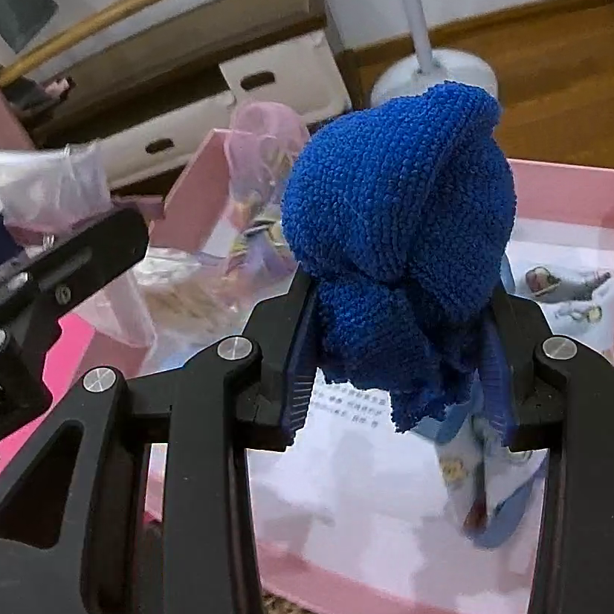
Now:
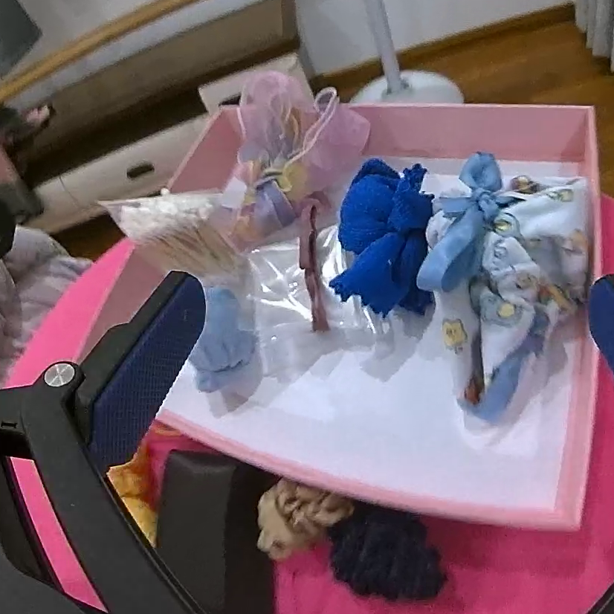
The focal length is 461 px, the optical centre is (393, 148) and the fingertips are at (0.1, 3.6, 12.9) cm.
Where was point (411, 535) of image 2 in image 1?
out of view
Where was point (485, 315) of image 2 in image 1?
[489, 450]
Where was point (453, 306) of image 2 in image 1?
[451, 446]
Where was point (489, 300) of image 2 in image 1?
[494, 438]
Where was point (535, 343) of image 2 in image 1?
[547, 473]
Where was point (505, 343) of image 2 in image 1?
[511, 481]
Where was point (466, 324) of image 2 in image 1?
[467, 459]
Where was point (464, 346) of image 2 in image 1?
[465, 480]
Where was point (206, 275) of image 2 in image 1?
[186, 333]
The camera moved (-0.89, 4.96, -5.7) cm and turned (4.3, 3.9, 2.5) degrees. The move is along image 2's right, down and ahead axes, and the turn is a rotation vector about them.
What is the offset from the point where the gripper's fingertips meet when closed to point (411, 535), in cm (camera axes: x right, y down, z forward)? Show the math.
In image 1: out of view, so can't triangulate
Depth by eye ≈ 13.9 cm
Right of the camera ≈ 0.8 cm
Down from the camera ≈ 15.9 cm
From the fingertips = (right, down, depth) − fingertips = (0.8, 15.9, 13.9) − (0.1, 3.6, 12.9) = (0.7, 12.3, 1.0) cm
Between the fingers? no
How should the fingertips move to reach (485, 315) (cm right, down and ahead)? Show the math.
In image 1: (489, 450)
Lens distortion: too large to triangulate
Depth by eye ≈ 19.8 cm
Right of the camera ≈ 4.2 cm
Down from the camera ≈ 7.6 cm
From the fingertips = (right, down, depth) − fingertips = (4.2, 7.6, 19.8) − (0.1, 3.6, 12.9) = (4.1, 4.0, 6.9) cm
Between the fingers? no
